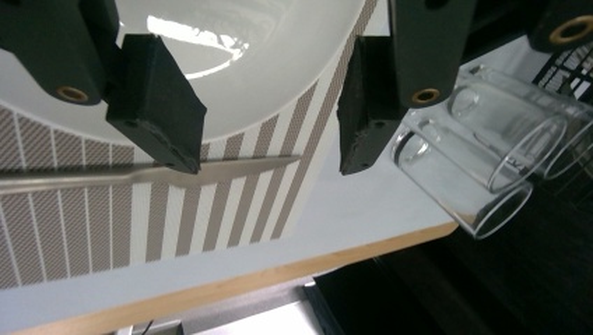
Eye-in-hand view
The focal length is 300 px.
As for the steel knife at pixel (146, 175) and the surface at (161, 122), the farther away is the steel knife at pixel (146, 175).
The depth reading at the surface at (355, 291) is 144.7 centimetres.
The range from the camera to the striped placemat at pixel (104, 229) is 20.4 centimetres.
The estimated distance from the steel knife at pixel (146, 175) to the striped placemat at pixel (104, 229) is 5.3 centimetres.
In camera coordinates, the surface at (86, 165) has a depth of 17.2 centimetres.
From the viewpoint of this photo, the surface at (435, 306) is 138.3 centimetres away.
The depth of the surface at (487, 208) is 23.2 centimetres.
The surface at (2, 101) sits 12.1 centimetres from the camera.
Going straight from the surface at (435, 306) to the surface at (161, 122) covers 160.3 centimetres.
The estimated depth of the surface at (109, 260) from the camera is 22.2 centimetres.
